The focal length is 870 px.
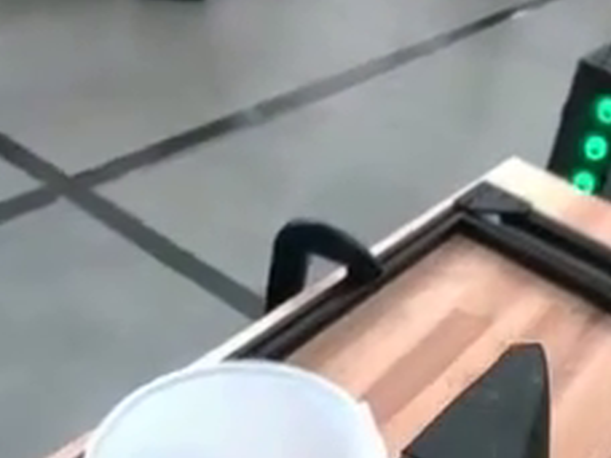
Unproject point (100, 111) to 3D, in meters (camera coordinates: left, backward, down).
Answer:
(0.579, -2.787, -0.347)

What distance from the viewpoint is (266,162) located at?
2.642 meters

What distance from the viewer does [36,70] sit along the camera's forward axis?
2.947 meters

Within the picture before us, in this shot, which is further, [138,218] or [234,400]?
[138,218]

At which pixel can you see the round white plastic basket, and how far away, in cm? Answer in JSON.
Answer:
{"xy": [234, 453], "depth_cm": 52.2}

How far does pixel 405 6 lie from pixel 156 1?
3.403ft

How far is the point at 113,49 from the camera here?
314.8cm

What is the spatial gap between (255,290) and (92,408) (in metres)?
0.485

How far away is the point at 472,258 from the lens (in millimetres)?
823

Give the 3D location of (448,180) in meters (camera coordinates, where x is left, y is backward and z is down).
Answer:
(-0.443, -2.671, -0.150)

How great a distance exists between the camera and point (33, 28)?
3.197 m

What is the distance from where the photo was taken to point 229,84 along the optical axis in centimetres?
304.5

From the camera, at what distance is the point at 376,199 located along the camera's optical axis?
8.325ft

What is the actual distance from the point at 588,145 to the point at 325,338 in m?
1.812

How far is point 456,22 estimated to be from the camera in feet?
12.427

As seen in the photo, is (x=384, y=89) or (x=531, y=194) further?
(x=384, y=89)

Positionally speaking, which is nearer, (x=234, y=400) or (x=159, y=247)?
(x=234, y=400)

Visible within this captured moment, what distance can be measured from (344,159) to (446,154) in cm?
35.1
